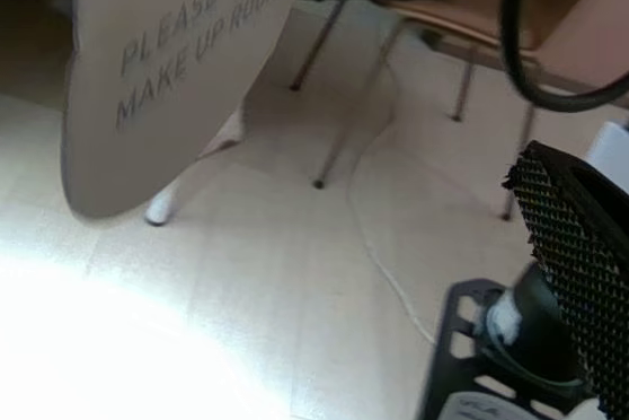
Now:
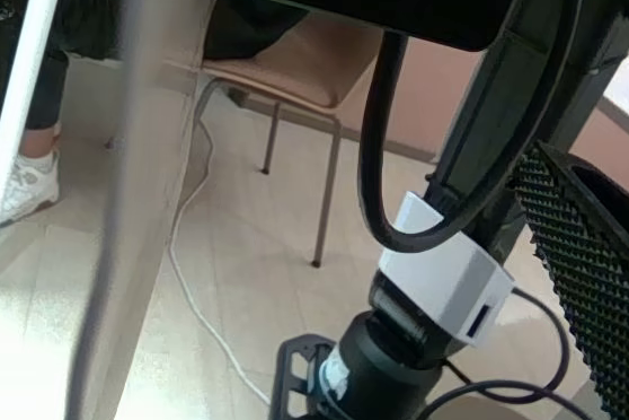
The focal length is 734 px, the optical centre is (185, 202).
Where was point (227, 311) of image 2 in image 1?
[405, 258]
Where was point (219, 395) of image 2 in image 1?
[391, 340]
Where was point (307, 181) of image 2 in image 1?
[501, 131]
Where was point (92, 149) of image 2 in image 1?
[278, 92]
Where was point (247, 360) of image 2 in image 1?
[422, 308]
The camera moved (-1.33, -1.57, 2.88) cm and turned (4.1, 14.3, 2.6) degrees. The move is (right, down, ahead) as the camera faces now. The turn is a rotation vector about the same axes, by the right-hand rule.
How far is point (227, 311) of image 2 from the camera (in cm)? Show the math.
Match in image 1: (405, 258)
Lens distortion: small
Corrected for the turn = (405, 258) rotated by (-4.1, -14.3, -2.6) degrees = (220, 302)
Parallax in y = 302 - 311 = -9 px, too small to triangulate
Estimated depth ≈ 164.8 cm
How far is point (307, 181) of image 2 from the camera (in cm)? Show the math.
Match in image 1: (501, 131)
Lens distortion: small
Corrected for the turn = (501, 131) rotated by (-4.1, -14.3, -2.6) degrees = (298, 178)
Parallax in x = 298 - 307 = -9 px, too small to triangulate
Estimated depth ≈ 231.1 cm
